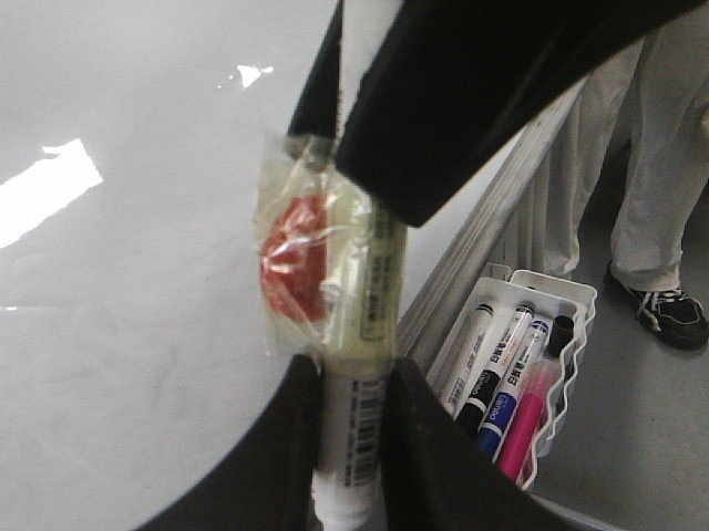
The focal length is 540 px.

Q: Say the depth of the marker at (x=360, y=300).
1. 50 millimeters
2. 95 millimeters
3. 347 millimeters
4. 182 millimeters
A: 2
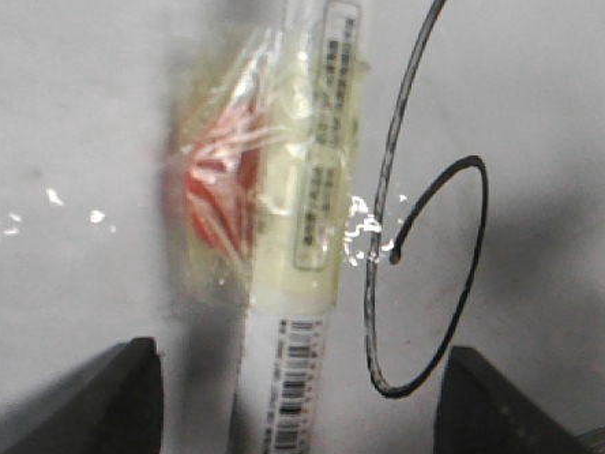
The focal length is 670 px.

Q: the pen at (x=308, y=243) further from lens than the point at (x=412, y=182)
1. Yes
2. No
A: 2
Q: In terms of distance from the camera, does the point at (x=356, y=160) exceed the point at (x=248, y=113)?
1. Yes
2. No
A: 1
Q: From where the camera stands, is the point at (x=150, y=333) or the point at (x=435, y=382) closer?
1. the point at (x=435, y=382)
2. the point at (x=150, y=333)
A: 2
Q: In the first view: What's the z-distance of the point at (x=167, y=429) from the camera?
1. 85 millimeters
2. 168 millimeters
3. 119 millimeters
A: 2
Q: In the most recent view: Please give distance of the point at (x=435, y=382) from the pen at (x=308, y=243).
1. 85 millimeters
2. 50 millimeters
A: 1
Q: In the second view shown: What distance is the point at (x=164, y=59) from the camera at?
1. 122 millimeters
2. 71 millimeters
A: 1
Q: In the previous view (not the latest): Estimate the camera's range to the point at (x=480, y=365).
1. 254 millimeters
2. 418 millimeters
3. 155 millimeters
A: 2
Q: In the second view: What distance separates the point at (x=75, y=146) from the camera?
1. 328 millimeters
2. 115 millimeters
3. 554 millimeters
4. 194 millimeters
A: 2
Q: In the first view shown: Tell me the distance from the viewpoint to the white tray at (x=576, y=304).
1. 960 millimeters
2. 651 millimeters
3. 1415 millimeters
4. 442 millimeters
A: 4
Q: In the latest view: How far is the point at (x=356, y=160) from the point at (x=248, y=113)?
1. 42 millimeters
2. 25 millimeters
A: 1
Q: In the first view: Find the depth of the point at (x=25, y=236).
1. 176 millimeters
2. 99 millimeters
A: 1
